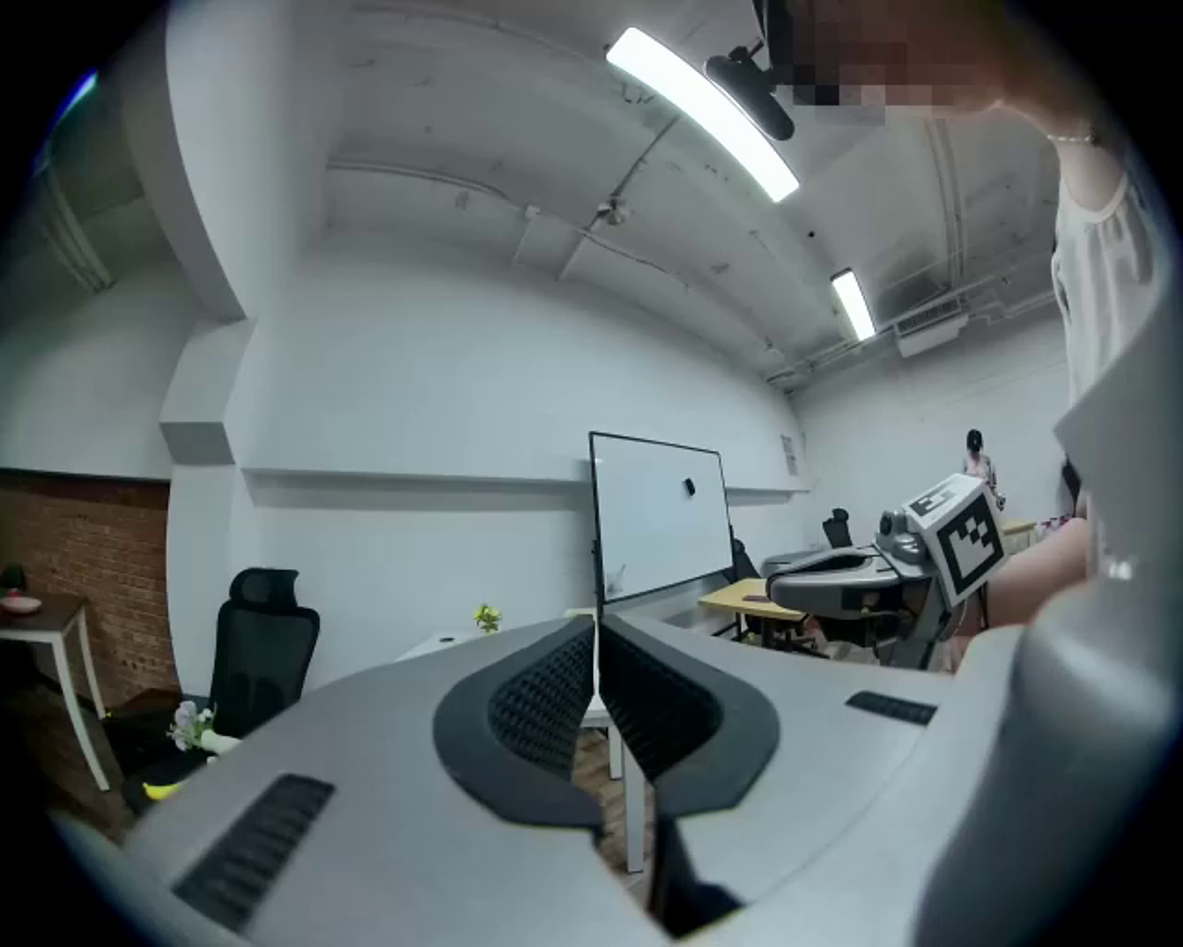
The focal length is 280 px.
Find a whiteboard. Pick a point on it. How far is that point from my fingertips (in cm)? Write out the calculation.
Where the fingertips would meet: at (608, 605), depth ≈ 11.0 cm
Whiteboard: at (658, 537), depth ≈ 158.6 cm
Ahead = object depth − fingertip depth = 158.6 − 11.0 = 147.6 cm
Right of the fingertips ≈ 40.0 cm
Down from the fingertips ≈ 30.0 cm
Straight-line distance = √(ahead² + right² + down²) = √(147.6² + 40.0² + 30.0²) = 155.8 cm
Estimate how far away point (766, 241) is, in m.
1.671
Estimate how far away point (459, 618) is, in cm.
122.0
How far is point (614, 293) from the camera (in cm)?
214.7
